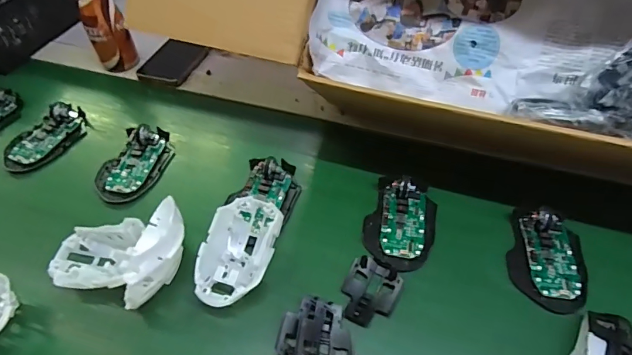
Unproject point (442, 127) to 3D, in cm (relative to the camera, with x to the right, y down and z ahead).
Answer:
(17.4, -6.8, 57.4)

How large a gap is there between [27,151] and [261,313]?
36.4 cm

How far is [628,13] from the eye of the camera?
0.431 meters

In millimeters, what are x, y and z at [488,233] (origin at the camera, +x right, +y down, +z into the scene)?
(186, 60, 451)

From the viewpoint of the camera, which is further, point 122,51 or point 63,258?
point 122,51

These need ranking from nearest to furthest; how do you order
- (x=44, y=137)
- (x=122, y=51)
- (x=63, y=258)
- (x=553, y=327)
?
(x=553, y=327)
(x=63, y=258)
(x=44, y=137)
(x=122, y=51)

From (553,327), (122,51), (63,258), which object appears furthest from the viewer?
(122,51)

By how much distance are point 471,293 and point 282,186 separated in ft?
0.765

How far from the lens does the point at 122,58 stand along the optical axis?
24.86 inches

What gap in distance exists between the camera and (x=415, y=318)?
436 mm

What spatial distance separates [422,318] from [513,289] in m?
0.095

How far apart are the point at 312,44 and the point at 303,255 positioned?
0.226 meters

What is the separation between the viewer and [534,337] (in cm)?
38.8

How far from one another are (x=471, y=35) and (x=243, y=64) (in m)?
0.340

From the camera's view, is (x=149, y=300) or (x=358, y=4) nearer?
(x=149, y=300)

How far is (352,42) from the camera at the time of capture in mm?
477

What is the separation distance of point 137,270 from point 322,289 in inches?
7.04

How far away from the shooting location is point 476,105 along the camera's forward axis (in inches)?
18.29

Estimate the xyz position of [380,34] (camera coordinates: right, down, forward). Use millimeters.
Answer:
(73, -161, 472)

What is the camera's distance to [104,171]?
0.509 metres

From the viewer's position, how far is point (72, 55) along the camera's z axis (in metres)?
0.676

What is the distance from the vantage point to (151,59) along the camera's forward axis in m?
0.652
